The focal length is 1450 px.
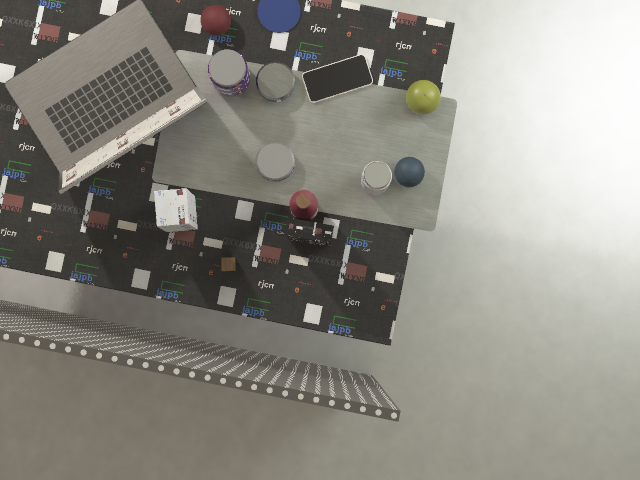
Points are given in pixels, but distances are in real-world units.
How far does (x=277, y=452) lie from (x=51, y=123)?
1.28 metres

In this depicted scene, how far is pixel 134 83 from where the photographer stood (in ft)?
10.48

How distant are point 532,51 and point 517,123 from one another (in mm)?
208

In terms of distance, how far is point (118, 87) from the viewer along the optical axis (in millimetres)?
3194

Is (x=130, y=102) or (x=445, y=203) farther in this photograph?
(x=445, y=203)

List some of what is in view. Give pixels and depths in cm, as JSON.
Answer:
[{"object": "bottle", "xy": [304, 205], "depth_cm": 296.2}, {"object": "laptop", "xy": [104, 93], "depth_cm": 319.4}]

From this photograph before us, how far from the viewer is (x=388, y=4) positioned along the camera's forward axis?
4097mm

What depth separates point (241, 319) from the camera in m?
4.05

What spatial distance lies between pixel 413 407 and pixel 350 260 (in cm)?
97.0

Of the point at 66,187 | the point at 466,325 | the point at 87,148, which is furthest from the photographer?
the point at 466,325

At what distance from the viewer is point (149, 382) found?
404.5cm

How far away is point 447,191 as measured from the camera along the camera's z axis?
4071 millimetres

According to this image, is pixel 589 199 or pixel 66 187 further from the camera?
pixel 589 199

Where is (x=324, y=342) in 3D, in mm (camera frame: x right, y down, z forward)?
(13, 286, 4050)

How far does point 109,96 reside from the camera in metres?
3.19

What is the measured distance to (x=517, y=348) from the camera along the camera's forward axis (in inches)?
159.39

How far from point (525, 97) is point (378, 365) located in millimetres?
857

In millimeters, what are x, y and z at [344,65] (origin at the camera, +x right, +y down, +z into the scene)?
(54, -384, 3200)
